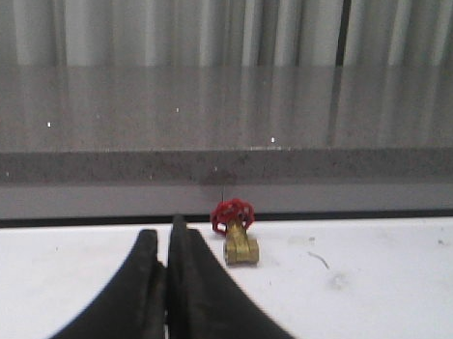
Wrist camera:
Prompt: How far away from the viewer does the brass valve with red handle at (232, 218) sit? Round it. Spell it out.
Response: Fifty-three centimetres.

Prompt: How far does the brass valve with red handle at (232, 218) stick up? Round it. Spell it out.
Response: Five centimetres.

